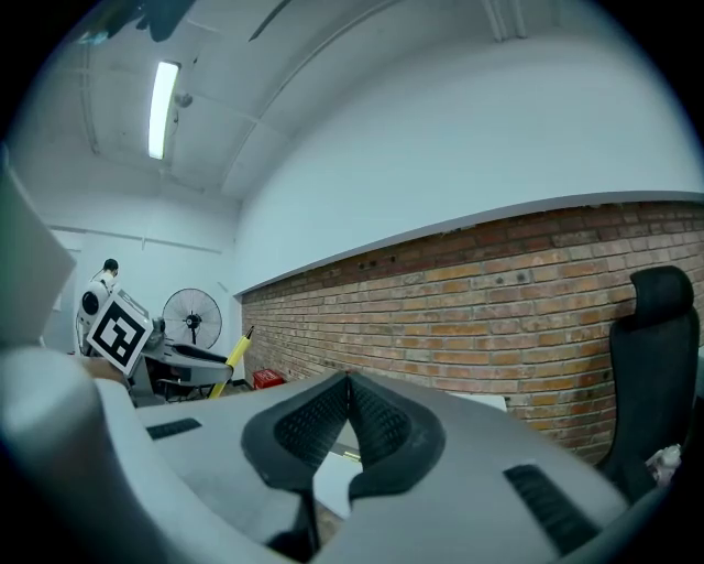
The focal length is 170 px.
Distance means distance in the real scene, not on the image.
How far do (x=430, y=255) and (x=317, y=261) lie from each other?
1.991ft

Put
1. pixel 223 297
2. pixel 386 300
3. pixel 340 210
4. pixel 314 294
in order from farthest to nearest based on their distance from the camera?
pixel 223 297 → pixel 314 294 → pixel 340 210 → pixel 386 300

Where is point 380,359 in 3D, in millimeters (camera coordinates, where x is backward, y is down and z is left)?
(-779, 378, -135)

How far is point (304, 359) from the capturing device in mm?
1147

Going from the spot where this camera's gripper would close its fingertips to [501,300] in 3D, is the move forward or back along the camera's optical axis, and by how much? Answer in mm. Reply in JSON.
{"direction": "forward", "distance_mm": 385}

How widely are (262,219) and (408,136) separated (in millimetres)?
1579

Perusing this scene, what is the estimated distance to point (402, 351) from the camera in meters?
0.717

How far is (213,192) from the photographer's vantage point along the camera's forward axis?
2101 millimetres

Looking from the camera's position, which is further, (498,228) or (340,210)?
(340,210)

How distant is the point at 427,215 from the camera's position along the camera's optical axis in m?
0.567

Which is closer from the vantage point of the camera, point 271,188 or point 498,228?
point 498,228

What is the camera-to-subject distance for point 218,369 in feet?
0.601

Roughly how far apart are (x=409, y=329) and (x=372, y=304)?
0.229 m

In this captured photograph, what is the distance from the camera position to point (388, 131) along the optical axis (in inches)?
27.37

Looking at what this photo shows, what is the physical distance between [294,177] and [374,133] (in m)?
0.805

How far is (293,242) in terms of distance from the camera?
3.679ft

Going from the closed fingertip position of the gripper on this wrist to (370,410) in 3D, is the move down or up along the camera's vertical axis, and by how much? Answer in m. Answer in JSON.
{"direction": "down", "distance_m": 0.020}

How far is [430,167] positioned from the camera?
1.837 ft

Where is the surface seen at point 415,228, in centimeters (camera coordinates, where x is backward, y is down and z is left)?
(-59.5, -21.0, -23.8)

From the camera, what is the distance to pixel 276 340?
1.424 meters

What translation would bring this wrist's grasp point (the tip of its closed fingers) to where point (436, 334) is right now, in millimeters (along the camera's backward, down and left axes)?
(-526, 157, -352)

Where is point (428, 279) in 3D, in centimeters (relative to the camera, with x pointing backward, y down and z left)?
(-68.0, -1.9, -32.5)

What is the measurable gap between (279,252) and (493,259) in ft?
4.365

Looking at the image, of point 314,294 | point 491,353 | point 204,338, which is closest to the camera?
point 491,353

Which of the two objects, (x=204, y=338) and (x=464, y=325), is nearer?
(x=464, y=325)

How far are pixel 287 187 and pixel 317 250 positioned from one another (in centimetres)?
84.3

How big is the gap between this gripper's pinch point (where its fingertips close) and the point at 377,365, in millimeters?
776
